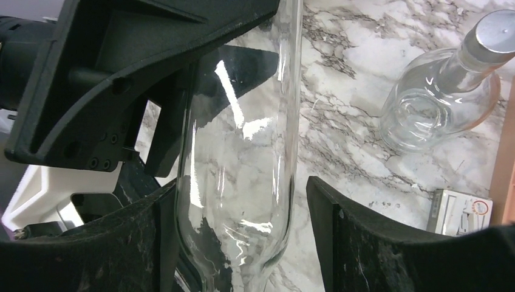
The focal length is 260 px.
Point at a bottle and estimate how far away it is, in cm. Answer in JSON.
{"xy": [442, 100], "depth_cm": 24.9}
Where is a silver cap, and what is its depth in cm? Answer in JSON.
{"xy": [489, 42], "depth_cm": 17.5}
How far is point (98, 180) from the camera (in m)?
0.154
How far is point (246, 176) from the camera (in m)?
0.118
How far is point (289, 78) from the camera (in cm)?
12.2
